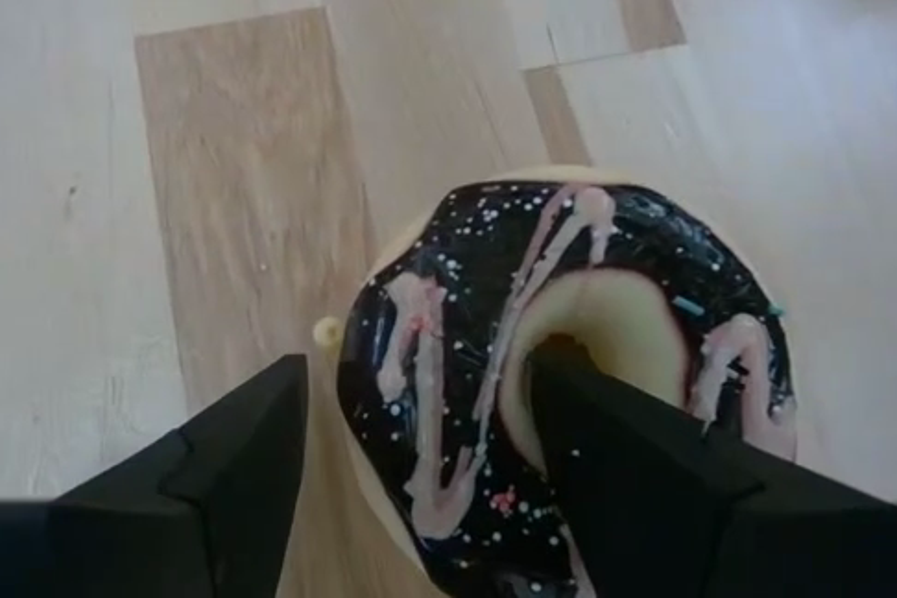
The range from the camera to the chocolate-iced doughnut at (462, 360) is 10 cm.
